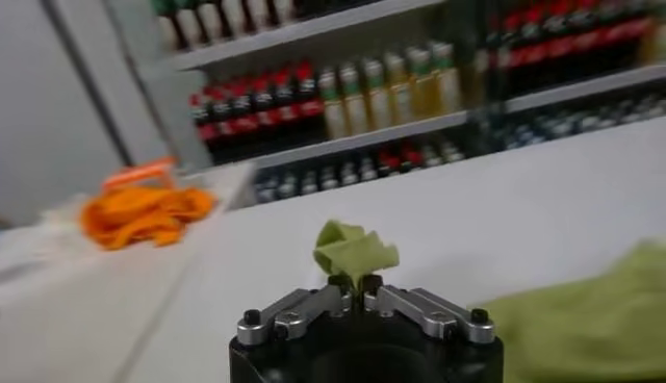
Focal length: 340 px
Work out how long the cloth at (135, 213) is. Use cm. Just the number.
24.3
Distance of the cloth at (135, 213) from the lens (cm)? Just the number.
67.0
